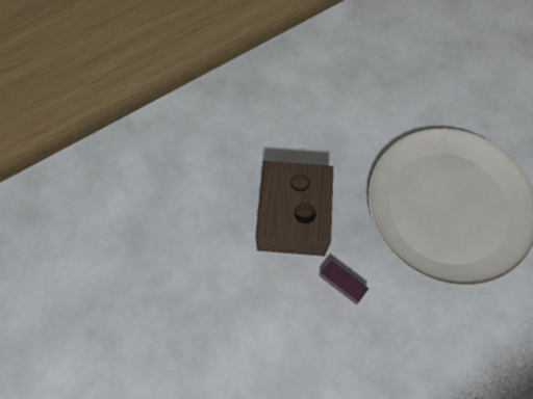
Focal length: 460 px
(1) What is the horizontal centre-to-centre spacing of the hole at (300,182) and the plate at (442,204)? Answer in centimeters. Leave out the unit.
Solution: 19
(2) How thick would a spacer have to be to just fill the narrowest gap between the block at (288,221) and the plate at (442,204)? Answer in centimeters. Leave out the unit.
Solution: 5
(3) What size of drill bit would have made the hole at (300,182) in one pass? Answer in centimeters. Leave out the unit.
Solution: 2
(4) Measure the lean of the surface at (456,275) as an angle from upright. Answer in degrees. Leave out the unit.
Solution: 66
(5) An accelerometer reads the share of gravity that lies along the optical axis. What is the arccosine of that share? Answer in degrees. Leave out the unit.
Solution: 21
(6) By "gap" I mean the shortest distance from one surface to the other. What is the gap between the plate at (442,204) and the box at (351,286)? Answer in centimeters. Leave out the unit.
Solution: 5
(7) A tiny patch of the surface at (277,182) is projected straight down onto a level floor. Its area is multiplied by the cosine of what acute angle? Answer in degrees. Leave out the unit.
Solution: 0
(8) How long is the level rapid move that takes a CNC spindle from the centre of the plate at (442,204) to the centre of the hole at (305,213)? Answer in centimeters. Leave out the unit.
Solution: 19
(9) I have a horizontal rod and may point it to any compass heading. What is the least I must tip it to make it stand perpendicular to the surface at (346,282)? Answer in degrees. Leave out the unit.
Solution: 90
